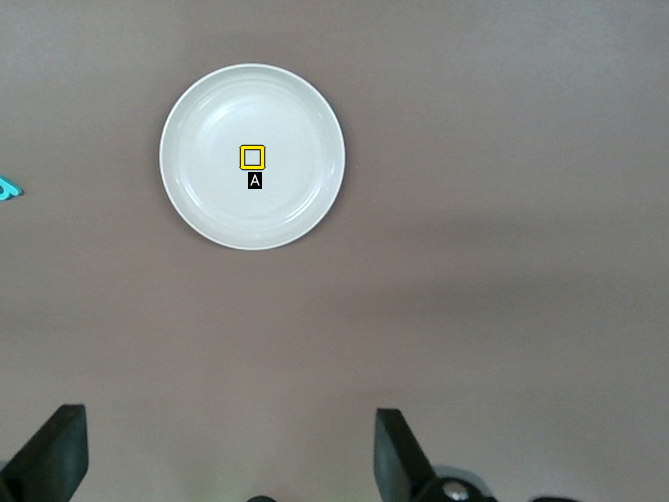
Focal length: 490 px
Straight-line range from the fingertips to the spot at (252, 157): 410 millimeters.
